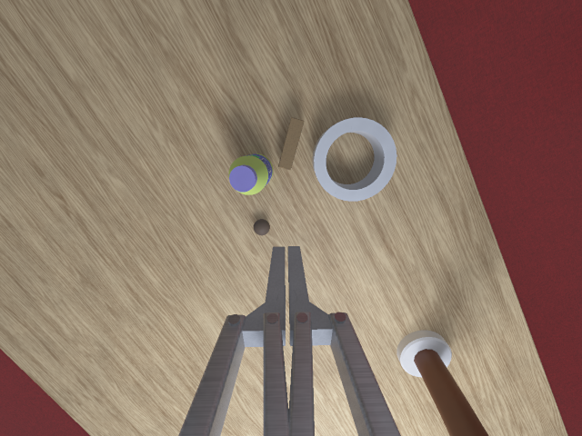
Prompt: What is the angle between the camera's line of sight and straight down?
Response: 17 degrees

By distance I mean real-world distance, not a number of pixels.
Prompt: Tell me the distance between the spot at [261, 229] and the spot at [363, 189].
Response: 160 mm

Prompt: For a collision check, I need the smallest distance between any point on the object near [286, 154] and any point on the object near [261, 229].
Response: 88 mm

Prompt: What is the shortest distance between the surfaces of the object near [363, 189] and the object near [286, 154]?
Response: 25 mm

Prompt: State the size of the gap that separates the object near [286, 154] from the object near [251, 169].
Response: 12 mm

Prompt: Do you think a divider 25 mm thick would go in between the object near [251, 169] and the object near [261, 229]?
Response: yes

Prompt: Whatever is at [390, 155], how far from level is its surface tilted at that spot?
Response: 0 degrees

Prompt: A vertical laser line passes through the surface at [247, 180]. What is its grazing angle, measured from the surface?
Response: 90 degrees

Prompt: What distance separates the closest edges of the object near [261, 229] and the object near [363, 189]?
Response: 101 mm

